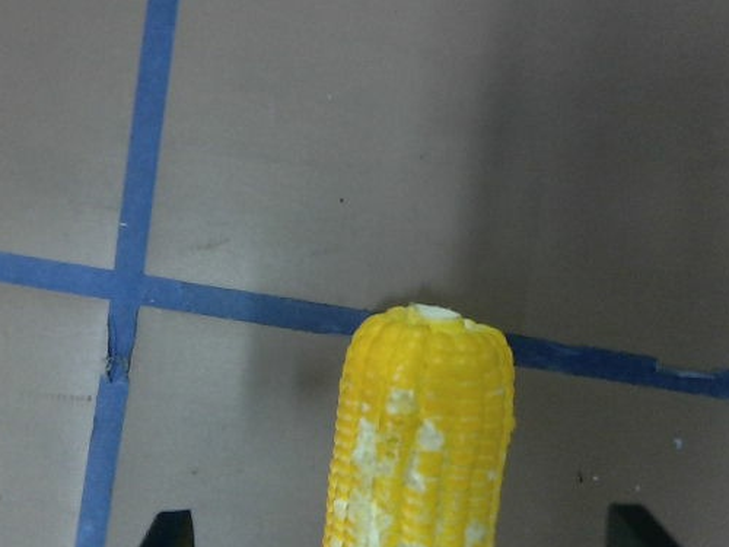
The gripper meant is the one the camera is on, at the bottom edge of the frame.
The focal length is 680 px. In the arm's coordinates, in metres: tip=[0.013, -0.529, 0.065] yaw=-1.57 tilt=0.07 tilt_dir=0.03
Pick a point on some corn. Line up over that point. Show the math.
Corn: pixel (423, 425)
Spot straight below the gripper: (390, 497)
Offset right in the picture: about 0.009 m
Offset up in the picture: about 0.020 m
Picture right, in the arm's axes = (cos(yaw), sin(yaw)) = (cos(-1.57), sin(-1.57)) = (0.001, -1.000)
Picture up, in the arm's axes = (-sin(yaw), cos(yaw)) = (1.000, 0.001)
Move = offset right * picture right + offset up * picture up = 0.009 * (0.001, -1.000) + 0.020 * (1.000, 0.001) = (0.020, -0.009) m
Goal = tip + move = (0.013, -0.529) + (0.020, -0.009) = (0.033, -0.538) m
Distance to move = sqrt(0.020^2 + (-0.009)^2) = 0.022 m
Lined up before moving (within 0.02 m)? 0.022 >= 0.02, so no
